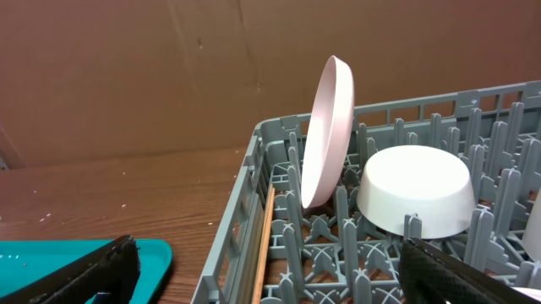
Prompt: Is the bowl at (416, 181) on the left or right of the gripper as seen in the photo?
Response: Right, no doubt.

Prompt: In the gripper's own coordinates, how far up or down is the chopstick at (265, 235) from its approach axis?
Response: It's 15.8 centimeters down in the gripper's frame.

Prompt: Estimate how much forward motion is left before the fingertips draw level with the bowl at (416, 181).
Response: That'd be 15.5 centimeters.

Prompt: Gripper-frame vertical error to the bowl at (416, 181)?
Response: The gripper should go 6.5 centimeters down.

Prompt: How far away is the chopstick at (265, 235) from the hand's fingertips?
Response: Distance is 24.5 centimeters.

